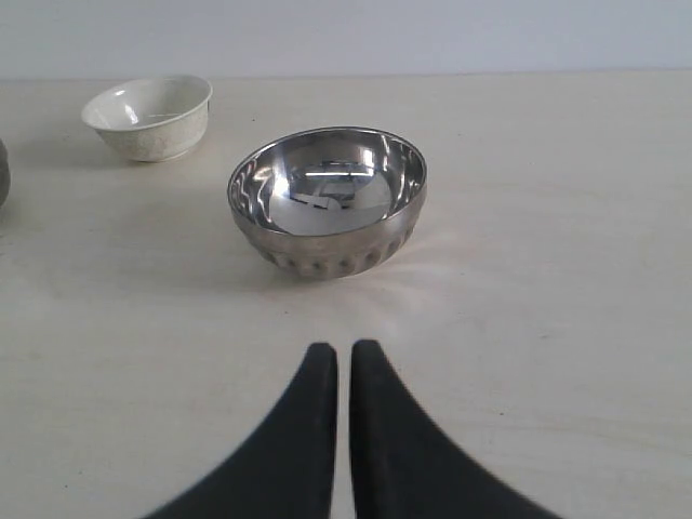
The distance separating the ribbed steel bowl at (327, 199) from the fingertips is 270 mm.
